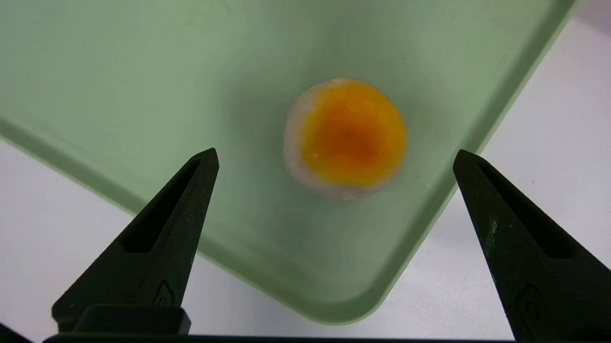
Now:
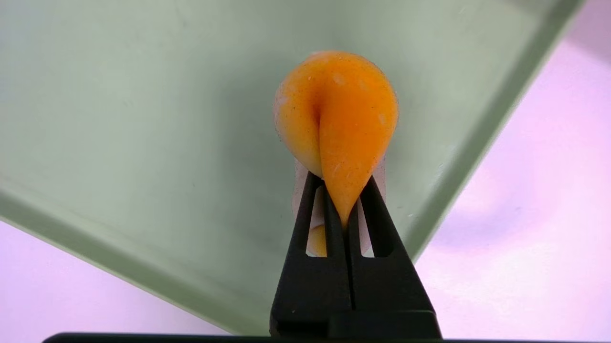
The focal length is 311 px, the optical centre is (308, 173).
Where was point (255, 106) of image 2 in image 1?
[288, 83]
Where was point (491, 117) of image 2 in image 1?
[506, 93]
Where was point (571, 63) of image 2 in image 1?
[586, 42]
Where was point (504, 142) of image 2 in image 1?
[520, 117]
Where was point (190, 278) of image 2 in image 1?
[224, 240]
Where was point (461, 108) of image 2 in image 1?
[477, 85]
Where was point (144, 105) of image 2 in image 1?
[192, 82]
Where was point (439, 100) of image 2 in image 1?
[457, 78]
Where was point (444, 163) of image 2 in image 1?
[461, 136]
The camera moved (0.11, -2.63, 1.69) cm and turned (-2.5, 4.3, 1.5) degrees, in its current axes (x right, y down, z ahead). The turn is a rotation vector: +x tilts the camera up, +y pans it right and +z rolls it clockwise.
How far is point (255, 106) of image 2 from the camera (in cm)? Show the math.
Match in image 1: (288, 83)
Lens distortion: small
With the camera's turn undone = (288, 83) rotated by (2.5, -4.3, -1.5) degrees = (261, 68)
Shift in y = 68 − 106 = -38 px
Pixels from centre = 68 − 173 = -105 px
Depth = (focal length × move down − pixels from centre × move ahead) / shift = (311 × (-2.63) − (-105) × 1.69) / (-38) = (-817.93 − (-177.45)) / (-38) = -640.48 / (-38) = 16.9 cm
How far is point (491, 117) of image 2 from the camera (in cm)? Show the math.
Match in image 1: (506, 93)
Lens distortion: small
With the camera's turn undone = (506, 93) rotated by (2.5, -4.3, -1.5) degrees = (475, 77)
Shift in y = 77 − 117 = -40 px
Pixels from centre = 77 − 173 = -96 px
Depth = (focal length × move down − pixels from centre × move ahead) / shift = (311 × (-2.63) − (-96) × 1.69) / (-40) = (-817.93 − (-162.24)) / (-40) = -655.69 / (-40) = 16.4 cm
